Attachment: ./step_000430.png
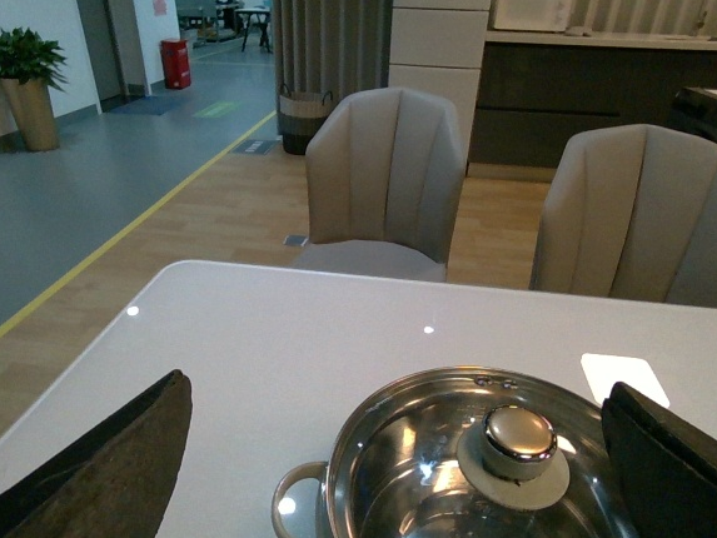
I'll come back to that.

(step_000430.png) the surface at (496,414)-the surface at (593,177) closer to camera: the surface at (496,414)
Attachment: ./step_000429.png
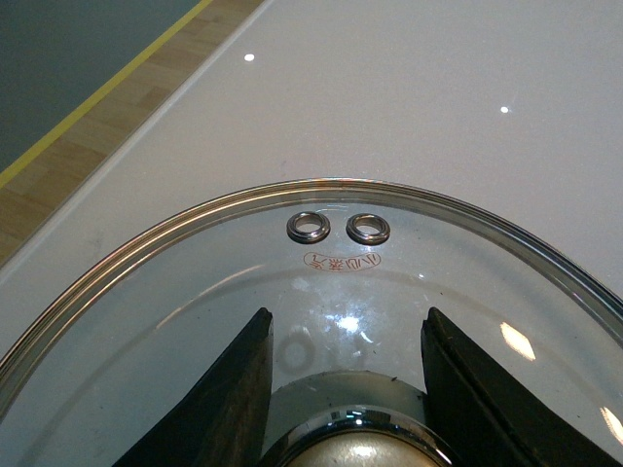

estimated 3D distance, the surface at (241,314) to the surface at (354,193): 0.073 meters
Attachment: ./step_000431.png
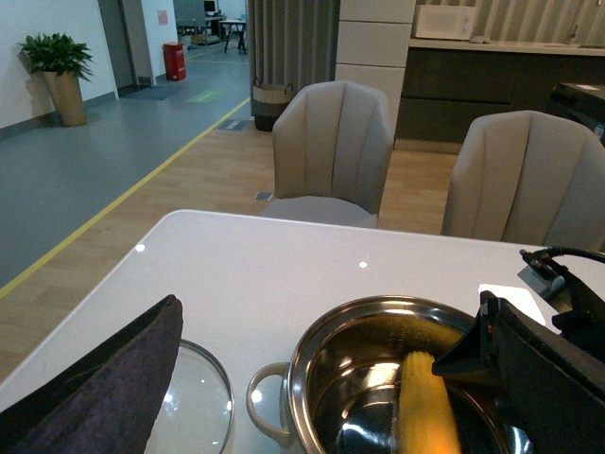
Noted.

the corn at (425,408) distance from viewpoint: 0.359 meters
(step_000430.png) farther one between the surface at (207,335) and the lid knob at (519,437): the surface at (207,335)
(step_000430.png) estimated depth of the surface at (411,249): 1.584 meters
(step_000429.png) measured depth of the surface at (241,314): 0.170 meters
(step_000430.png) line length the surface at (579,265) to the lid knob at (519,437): 1.030 meters
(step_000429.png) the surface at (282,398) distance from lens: 0.087 meters
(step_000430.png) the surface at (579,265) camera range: 1.225 meters
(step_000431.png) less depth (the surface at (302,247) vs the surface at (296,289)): the surface at (296,289)
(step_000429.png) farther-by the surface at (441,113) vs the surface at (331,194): 0.075 meters
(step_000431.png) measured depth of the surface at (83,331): 0.568 meters
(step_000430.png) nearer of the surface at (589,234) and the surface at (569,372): the surface at (569,372)
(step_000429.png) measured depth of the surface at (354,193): 0.173 meters
